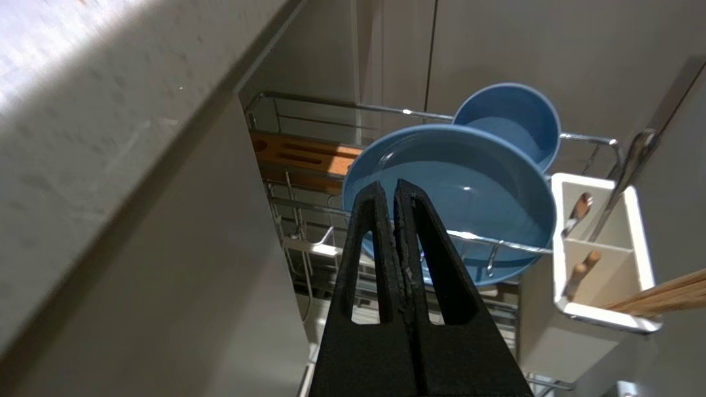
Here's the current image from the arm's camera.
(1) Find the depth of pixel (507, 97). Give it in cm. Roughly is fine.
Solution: 49
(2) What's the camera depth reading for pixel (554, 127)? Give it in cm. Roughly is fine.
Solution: 47
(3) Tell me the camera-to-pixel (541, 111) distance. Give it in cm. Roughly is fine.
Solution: 48
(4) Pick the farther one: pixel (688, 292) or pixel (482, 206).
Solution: pixel (482, 206)
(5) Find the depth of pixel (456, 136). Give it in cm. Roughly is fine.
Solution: 40
